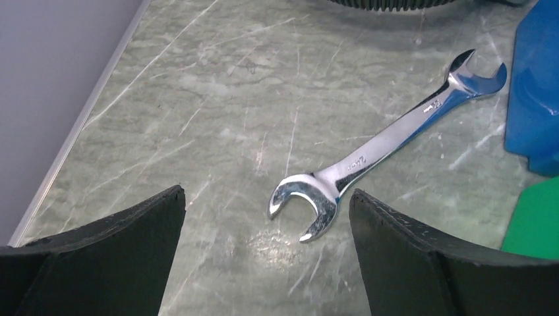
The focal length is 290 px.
Are the gripper fingertips closer than 10cm to the wrench? (yes/no)
Answer: Yes
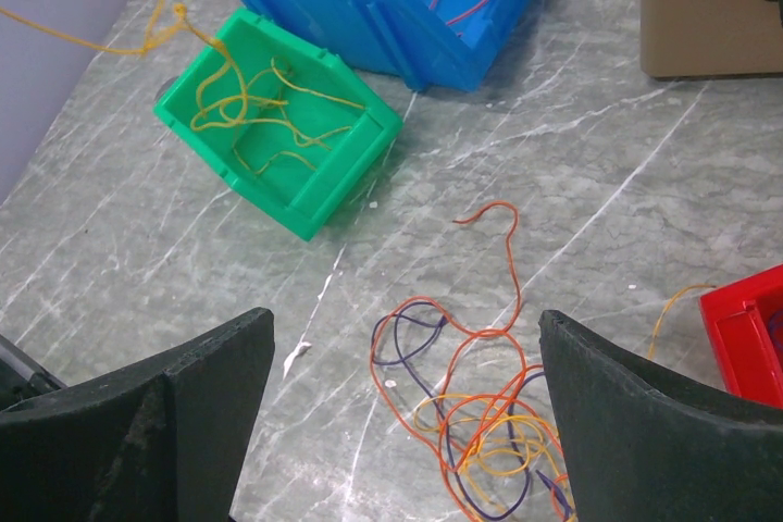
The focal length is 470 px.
Are the gripper fingertips closer than 40cm to the blue bin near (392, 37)? (yes/no)
Answer: Yes
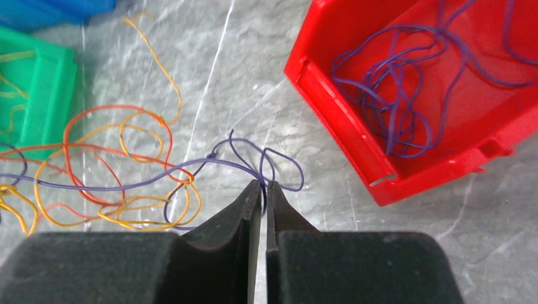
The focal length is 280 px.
Are the gripper fingertips closer than 50cm to the blue bin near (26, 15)? (yes/no)
Answer: Yes
